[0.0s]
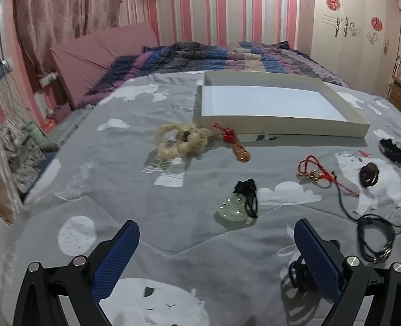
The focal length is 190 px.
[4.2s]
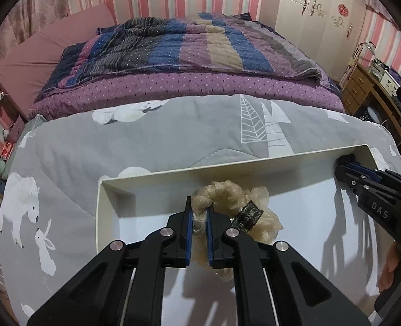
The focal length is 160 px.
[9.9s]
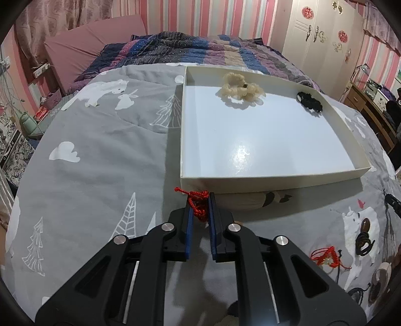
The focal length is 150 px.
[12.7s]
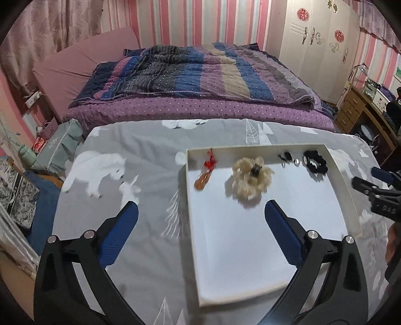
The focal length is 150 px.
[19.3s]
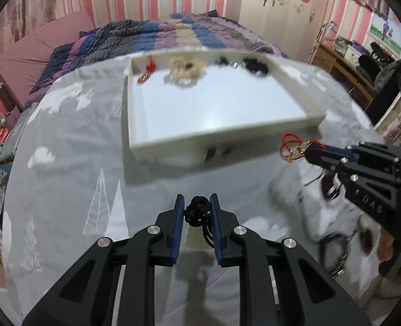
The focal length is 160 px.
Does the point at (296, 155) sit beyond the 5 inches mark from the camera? yes
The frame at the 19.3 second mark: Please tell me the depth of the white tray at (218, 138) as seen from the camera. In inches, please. 7.6 inches
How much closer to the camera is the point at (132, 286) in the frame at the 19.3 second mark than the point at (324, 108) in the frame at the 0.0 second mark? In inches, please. 12.6 inches
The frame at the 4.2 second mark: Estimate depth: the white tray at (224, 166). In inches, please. 4.5 inches
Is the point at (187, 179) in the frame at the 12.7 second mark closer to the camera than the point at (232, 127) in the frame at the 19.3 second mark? no
